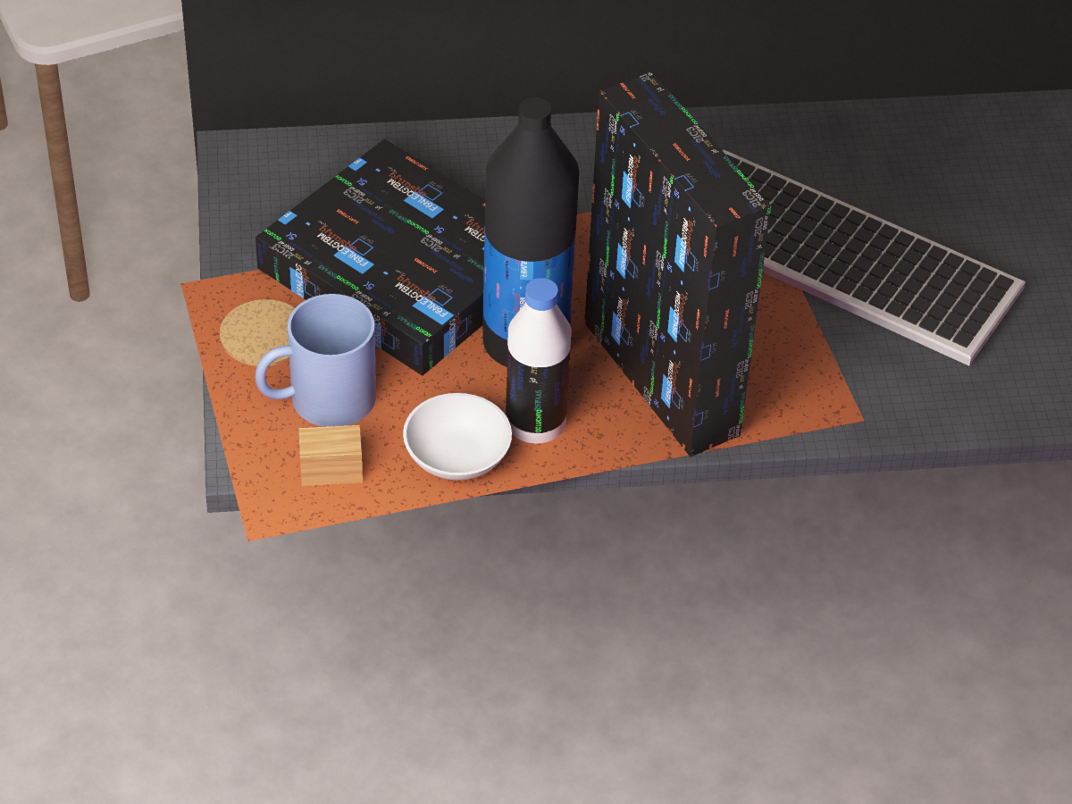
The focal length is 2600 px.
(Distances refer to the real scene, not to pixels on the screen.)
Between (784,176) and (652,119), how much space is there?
16.66 inches

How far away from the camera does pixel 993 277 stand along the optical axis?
2681 mm

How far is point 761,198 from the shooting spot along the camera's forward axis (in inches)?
91.30

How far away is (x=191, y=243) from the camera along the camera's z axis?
370.2 cm

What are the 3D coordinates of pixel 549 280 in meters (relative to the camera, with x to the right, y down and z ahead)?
(0.013, -0.114, 2.426)

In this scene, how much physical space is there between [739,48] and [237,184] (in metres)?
0.63

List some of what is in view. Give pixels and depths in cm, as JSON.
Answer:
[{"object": "bottle", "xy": [527, 221], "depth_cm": 244.3}, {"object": "box", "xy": [674, 262], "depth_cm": 239.9}]

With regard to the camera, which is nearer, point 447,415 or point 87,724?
point 447,415

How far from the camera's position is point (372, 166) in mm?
2719

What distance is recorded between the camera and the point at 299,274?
2632 millimetres

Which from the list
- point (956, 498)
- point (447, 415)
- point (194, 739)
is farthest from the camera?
point (956, 498)

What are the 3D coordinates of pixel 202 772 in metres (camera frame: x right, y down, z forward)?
(-0.399, 0.443, 3.113)

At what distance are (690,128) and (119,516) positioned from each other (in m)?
1.27

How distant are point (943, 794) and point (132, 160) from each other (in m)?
1.52

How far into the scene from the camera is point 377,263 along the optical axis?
8.611 ft

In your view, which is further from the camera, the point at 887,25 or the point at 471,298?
the point at 887,25

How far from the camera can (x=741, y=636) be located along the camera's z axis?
3.27 meters

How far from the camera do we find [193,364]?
3548 mm
